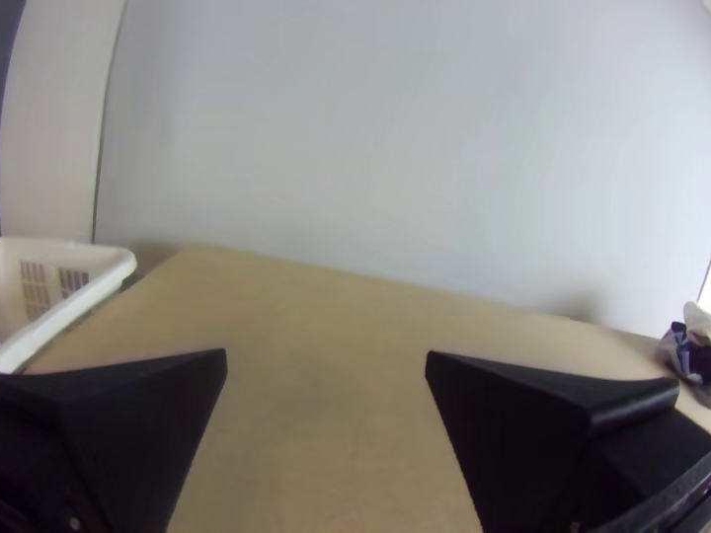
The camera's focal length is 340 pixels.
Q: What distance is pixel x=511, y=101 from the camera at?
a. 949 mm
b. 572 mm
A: b
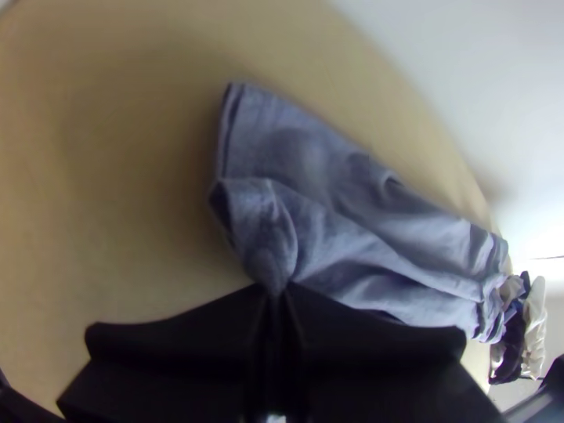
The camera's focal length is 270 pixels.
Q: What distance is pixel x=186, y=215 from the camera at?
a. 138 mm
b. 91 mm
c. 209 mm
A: a
